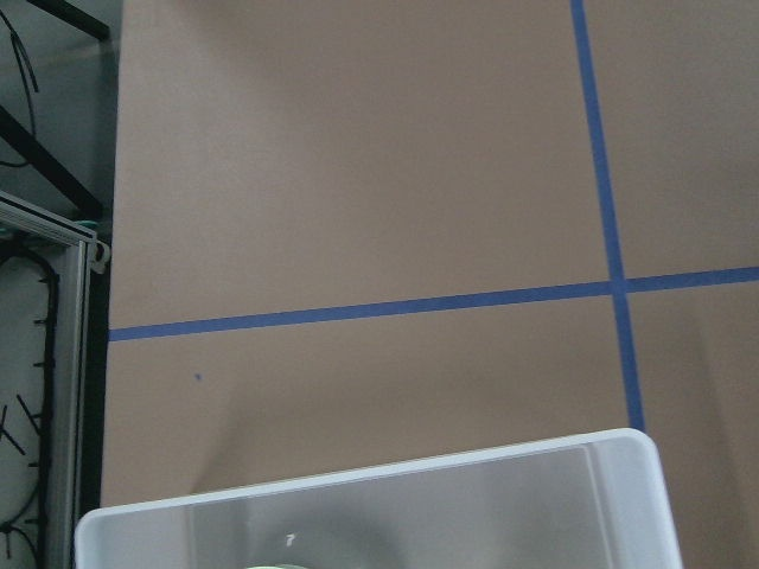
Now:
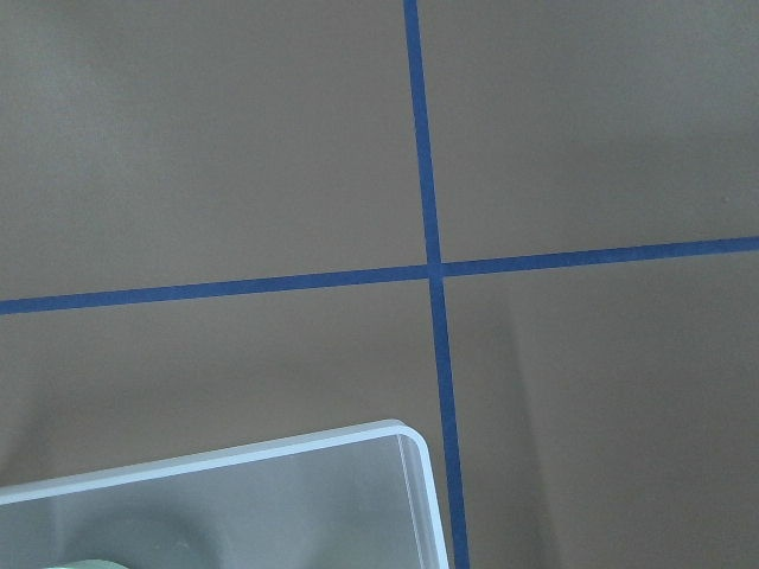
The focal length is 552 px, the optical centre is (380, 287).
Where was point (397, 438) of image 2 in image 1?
[587, 450]
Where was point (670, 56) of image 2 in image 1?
out of view
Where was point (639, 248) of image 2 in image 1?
out of view
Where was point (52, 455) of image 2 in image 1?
[246, 461]
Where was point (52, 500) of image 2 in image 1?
[247, 504]
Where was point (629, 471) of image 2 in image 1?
out of view
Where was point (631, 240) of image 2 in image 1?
out of view
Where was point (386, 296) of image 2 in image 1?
[567, 312]
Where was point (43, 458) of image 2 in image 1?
[238, 463]
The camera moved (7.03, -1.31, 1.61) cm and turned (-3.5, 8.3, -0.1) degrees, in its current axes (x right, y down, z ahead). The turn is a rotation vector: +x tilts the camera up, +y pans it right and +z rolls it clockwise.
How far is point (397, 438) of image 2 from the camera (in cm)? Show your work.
Match in image 1: (587, 450)
Lens distortion: small
Without the rotation = (587, 450) rotated by (3.5, -8.3, 0.1) degrees = (497, 408)
Shift in x = 497 - 397 = 100 px
Pixels from centre = 497 - 380 = 117 px
Depth = (focal length * move right - pixels from centre * move ahead) / shift = (552 * 7.03 - 117 * 1.61) / 100 = (3880.56 - 188.37) / 100 = 3692.19 / 100 = 36.9 cm
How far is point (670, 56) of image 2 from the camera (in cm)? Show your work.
Match in image 1: out of view, so can't triangulate
Depth: about 39.8 cm
